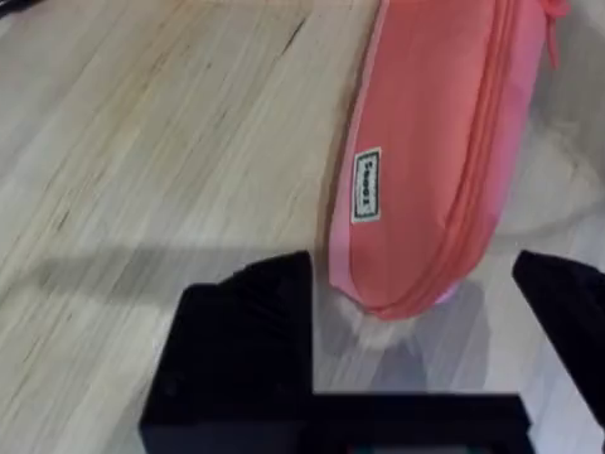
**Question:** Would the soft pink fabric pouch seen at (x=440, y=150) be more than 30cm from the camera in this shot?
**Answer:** no

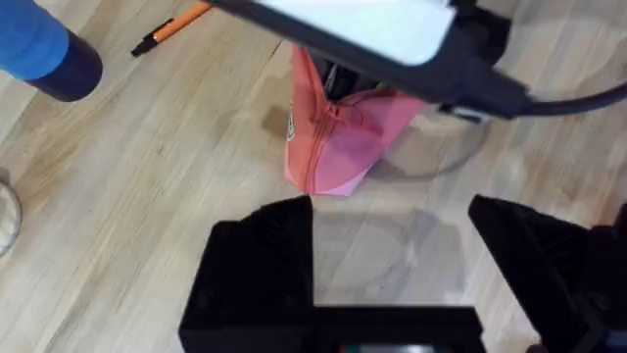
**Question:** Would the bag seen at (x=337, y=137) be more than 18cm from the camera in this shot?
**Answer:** yes

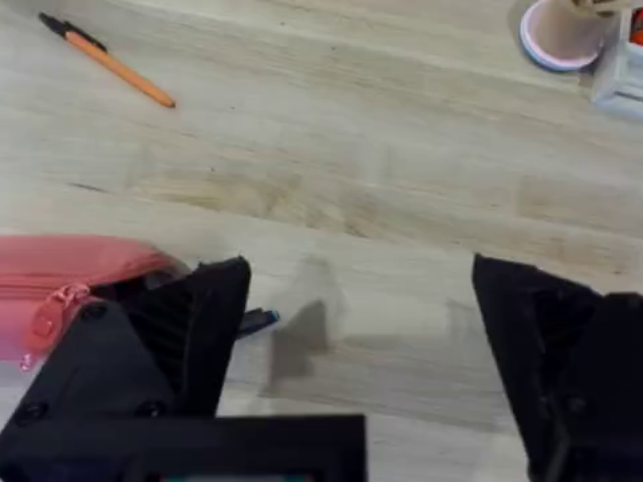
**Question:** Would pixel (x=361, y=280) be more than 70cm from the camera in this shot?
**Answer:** no

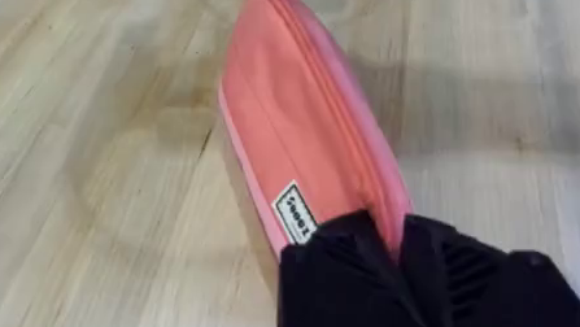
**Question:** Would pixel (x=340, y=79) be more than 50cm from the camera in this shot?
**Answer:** no

